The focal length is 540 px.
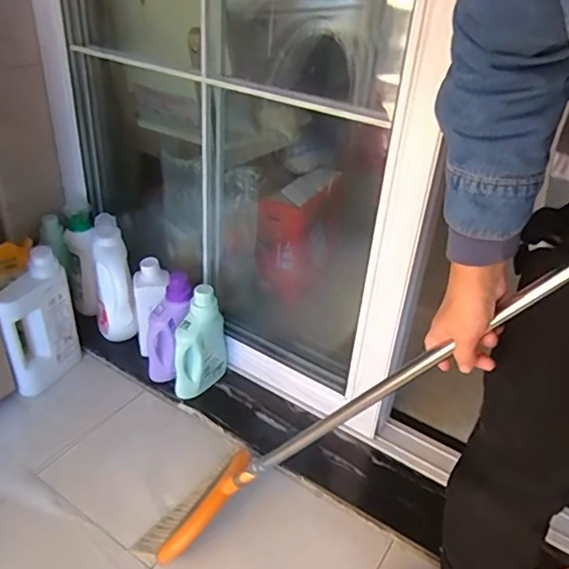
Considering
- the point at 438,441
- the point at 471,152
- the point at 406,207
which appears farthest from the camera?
the point at 438,441

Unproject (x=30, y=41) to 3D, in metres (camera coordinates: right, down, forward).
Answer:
(-0.549, -0.526, 1.165)

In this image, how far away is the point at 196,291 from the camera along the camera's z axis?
1.068 metres

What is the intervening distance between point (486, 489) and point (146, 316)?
778 millimetres

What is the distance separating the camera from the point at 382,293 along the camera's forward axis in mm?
911

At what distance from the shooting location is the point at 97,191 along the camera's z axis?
4.327ft

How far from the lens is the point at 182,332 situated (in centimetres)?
107.1

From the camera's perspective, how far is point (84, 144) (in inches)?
49.68

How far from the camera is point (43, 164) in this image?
1.307 m

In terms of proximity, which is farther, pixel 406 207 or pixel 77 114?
pixel 77 114

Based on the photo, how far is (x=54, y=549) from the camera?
85.6cm

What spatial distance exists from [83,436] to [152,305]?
0.295 meters

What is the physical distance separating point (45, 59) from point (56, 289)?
20.21 inches

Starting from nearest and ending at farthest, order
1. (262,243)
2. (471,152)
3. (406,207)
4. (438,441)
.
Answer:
(471,152)
(406,207)
(438,441)
(262,243)

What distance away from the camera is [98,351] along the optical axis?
1.256 m

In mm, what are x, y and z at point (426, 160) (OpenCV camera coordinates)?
(205, -179, 776)

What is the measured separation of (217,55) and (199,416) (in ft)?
2.326

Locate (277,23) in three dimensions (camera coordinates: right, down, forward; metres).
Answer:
(-0.018, -0.675, 1.392)

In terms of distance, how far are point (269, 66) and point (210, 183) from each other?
50.1 cm

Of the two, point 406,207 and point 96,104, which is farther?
point 96,104

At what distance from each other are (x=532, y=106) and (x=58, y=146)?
43.98 inches

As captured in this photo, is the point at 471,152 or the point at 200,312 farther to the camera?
the point at 200,312

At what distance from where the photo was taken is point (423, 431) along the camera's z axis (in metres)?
1.064
